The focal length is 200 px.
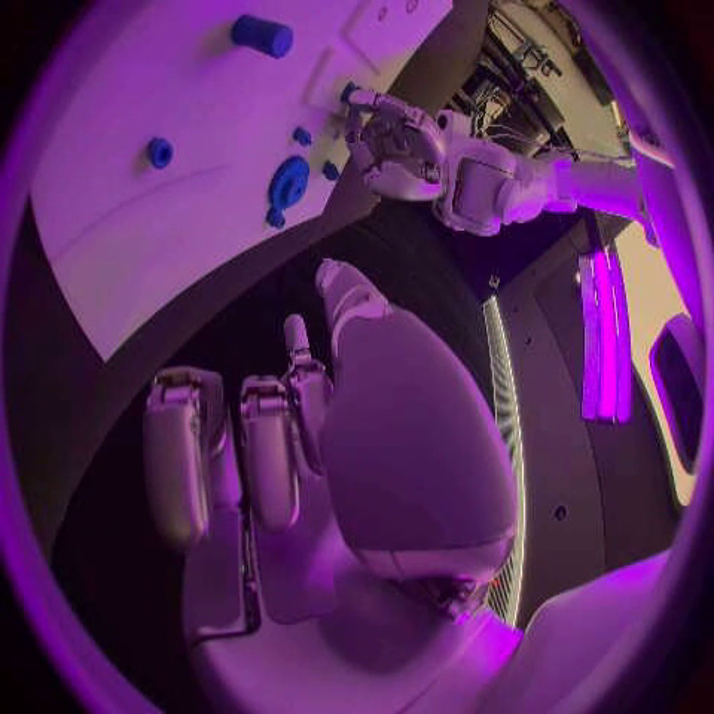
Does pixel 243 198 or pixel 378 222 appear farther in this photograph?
pixel 378 222

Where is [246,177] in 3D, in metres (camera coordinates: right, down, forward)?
(-0.103, -0.141, 0.151)

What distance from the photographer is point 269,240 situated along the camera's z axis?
0.29 metres

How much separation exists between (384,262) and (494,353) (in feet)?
4.65

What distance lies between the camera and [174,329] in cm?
19.5

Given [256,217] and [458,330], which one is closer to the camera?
[256,217]

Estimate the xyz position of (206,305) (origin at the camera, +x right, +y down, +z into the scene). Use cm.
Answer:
(-20.7, -5.9, 23.7)

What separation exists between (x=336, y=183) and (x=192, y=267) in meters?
0.29

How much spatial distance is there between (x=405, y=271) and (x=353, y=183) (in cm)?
123.9

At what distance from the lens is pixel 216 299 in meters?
0.25

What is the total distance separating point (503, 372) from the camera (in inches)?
62.11

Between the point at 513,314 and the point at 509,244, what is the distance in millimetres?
819

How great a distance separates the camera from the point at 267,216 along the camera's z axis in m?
0.23

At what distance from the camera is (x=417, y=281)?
62.07 inches

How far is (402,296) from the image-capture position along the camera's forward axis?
138.0 centimetres

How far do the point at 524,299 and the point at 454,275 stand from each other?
88.6 cm

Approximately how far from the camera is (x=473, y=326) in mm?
1911

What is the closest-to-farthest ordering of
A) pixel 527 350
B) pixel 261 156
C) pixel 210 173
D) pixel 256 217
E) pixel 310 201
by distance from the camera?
pixel 210 173 < pixel 261 156 < pixel 256 217 < pixel 310 201 < pixel 527 350

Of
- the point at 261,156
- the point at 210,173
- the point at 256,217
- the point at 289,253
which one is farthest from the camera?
the point at 289,253

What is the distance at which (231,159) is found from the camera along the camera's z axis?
0.12 m

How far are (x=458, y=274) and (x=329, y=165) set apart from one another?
2498 millimetres

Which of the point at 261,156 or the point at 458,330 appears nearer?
the point at 261,156

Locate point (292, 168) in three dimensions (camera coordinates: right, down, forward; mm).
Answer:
(-67, -171, 183)
